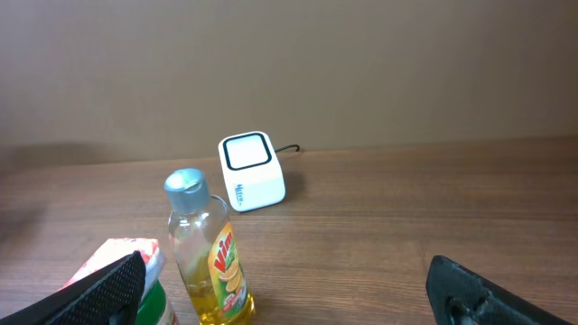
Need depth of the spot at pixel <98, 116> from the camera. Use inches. 27.3 in
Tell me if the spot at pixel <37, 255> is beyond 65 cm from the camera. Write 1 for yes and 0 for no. 0
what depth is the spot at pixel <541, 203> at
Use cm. 38.4 cm
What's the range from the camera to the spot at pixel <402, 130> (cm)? 59.1 cm
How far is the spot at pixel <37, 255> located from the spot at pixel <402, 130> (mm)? 661 mm
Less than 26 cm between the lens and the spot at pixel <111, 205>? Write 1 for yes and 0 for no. 0
